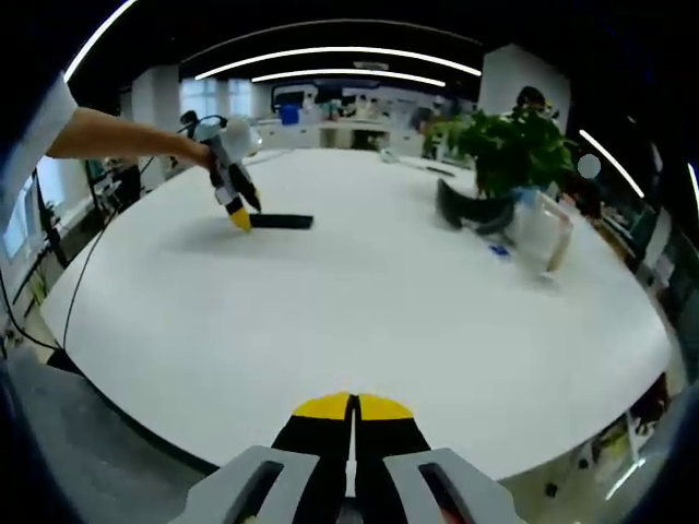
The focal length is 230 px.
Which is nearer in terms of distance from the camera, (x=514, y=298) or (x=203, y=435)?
(x=203, y=435)

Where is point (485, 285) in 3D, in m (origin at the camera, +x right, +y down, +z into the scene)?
(0.207, 0.006, 0.315)

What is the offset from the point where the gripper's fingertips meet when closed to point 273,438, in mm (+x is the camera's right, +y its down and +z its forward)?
(-77, 78, 28)

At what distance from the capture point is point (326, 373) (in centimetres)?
20.8

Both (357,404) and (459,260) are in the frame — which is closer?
(357,404)

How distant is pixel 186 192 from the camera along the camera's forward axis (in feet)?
1.913

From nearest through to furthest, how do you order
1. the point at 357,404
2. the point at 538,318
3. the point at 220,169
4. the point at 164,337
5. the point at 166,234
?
the point at 357,404
the point at 164,337
the point at 538,318
the point at 220,169
the point at 166,234

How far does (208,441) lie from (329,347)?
15.8cm

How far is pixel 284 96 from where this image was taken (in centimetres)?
323.0

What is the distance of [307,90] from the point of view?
316.4 cm

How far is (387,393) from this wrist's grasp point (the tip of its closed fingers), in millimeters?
86

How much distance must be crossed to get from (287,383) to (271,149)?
9.529ft

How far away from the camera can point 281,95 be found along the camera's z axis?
3.221 metres

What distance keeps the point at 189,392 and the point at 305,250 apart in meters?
0.257

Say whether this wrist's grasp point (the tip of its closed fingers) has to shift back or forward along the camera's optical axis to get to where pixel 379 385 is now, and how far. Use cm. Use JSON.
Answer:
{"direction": "forward", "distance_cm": 7.3}

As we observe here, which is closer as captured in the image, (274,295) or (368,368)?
(368,368)

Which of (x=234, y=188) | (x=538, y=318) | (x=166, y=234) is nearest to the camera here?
(x=538, y=318)

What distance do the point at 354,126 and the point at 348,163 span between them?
6.714ft

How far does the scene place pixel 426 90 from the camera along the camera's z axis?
289.3 centimetres

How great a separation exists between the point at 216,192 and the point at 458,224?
1.491 ft

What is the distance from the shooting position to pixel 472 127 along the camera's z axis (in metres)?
0.408

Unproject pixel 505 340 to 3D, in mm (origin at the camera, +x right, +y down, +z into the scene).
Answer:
(195, 75, 240)

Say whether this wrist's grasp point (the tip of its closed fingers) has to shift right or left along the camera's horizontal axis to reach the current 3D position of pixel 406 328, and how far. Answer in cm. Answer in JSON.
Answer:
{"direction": "right", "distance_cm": 5.1}

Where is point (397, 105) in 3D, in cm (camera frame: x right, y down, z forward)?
(80.7, -312.8, 316.8)

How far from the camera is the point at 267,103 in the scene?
3325 millimetres

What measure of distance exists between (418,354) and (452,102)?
4549mm

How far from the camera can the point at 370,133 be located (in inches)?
112.15
